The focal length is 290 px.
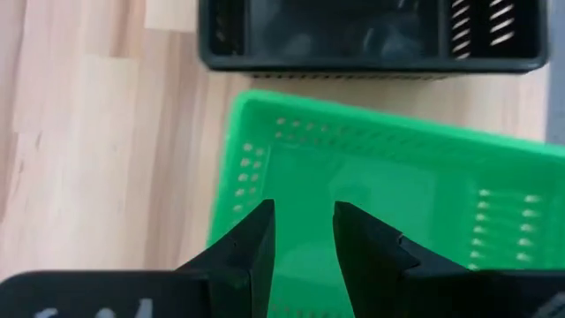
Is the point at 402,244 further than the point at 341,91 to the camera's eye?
No

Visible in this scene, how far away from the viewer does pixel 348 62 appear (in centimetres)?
13.6

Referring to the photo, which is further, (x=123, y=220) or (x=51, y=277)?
(x=123, y=220)

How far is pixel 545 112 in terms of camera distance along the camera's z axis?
0.226 meters

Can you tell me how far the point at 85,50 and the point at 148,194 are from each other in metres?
0.128

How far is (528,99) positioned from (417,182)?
4.69 inches

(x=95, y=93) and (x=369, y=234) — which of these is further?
(x=95, y=93)

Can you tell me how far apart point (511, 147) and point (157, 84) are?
0.234 metres

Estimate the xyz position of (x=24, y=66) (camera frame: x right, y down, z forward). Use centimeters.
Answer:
(-20.5, -7.6, 22.7)

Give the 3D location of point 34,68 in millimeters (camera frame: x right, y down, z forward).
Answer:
(-197, -75, 227)

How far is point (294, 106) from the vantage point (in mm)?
128

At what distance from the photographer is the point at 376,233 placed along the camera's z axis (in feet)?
0.251

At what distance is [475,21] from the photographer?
0.171 meters

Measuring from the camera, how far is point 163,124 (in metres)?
0.229

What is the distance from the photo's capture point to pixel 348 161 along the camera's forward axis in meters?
0.210

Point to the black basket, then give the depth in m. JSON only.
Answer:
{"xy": [371, 35], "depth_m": 0.210}

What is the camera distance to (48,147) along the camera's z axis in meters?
0.225

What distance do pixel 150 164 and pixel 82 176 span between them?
54mm
